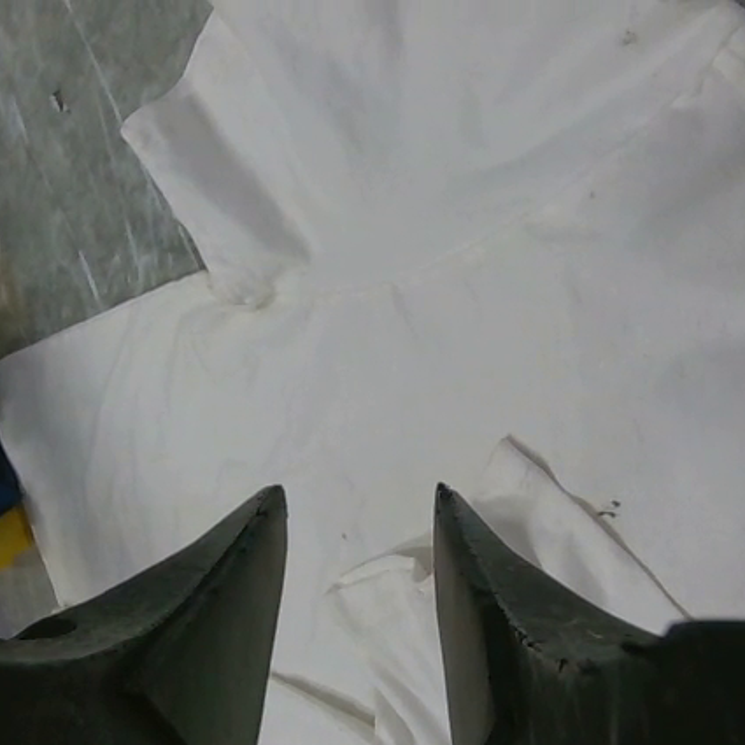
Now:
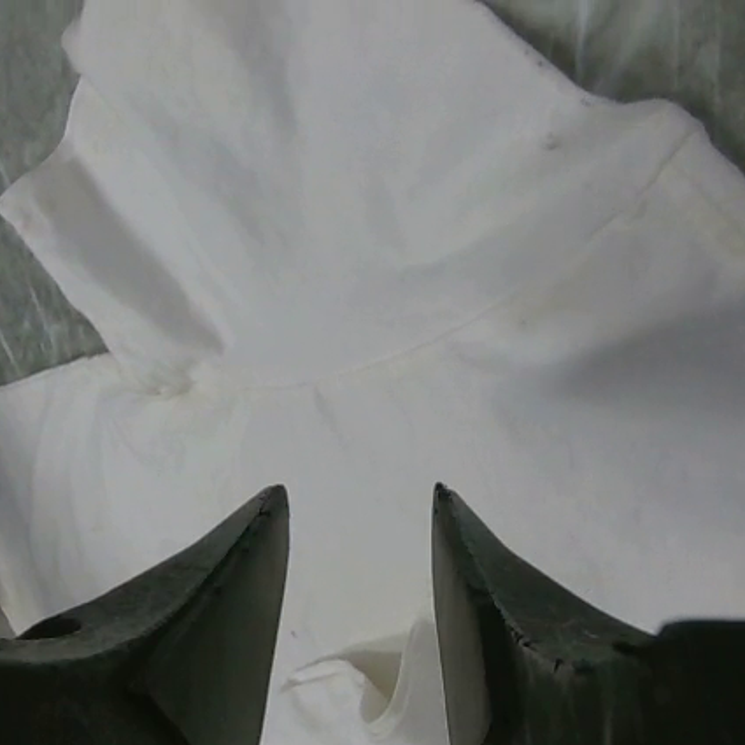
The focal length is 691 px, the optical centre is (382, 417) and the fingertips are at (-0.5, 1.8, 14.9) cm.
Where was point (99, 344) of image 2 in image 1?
[189, 265]
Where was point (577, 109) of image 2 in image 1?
[652, 7]
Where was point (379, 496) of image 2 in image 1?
[443, 386]
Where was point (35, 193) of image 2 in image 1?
[156, 119]
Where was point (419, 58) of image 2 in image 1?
out of view
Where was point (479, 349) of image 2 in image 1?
[549, 229]
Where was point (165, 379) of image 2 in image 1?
[253, 289]
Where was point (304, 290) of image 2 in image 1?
[394, 193]
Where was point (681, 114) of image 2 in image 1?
[736, 8]
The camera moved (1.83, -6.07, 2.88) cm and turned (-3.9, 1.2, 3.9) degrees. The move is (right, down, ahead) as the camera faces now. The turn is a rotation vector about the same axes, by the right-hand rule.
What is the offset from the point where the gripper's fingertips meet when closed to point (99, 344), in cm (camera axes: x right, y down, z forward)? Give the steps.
In image 1: (189, 265)
Lens distortion: small
With the camera's turn undone = (189, 265) rotated by (3.9, -1.2, -3.9) degrees = (158, 228)
Shift in y = 228 - 344 = -116 px
Pixels from centre = 228 - 417 = -189 px
Depth = (focal length * move down - pixels from centre * move ahead) / shift = (691 * (-6.07) - (-189) * 2.88) / (-116) = (-4194.37 - (-544.32)) / (-116) = -3650.05 / (-116) = 31.5 cm
Right of the camera = (x - centre x) * depth / focal length = (99 - 382) * 31.5 / 691 = -12.9 cm
Down from the camera = (y - centre y) * depth / focal length = (344 - 417) * 31.5 / 691 = -3.3 cm
From the fingertips = (right, down, depth) - fingertips = (-12.9, -3.3, 31.5) - (-0.5, 1.8, 14.9) = (-12.4, -5.1, 16.6) cm
Between the fingers? no
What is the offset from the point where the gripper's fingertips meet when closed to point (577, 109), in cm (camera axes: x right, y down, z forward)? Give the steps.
In image 1: (652, 7)
Lens distortion: small
With the camera's turn undone = (652, 7) rotated by (3.9, -1.2, -3.9) degrees = (616, -74)
Shift in y = -74 - 109 = -183 px
Pixels from centre = -74 - 417 = -491 px
Depth = (focal length * move down - pixels from centre * move ahead) / shift = (691 * (-6.07) - (-491) * 2.88) / (-183) = (-4194.37 - (-1414.08)) / (-183) = -2780.29 / (-183) = 15.2 cm
Right of the camera = (x - centre x) * depth / focal length = (577 - 382) * 15.2 / 691 = 4.3 cm
Down from the camera = (y - centre y) * depth / focal length = (109 - 417) * 15.2 / 691 = -6.8 cm
From the fingertips = (right, down, depth) - fingertips = (4.3, -6.8, 15.2) - (-0.5, 1.8, 14.9) = (4.8, -8.6, 0.3) cm
Between the fingers? no
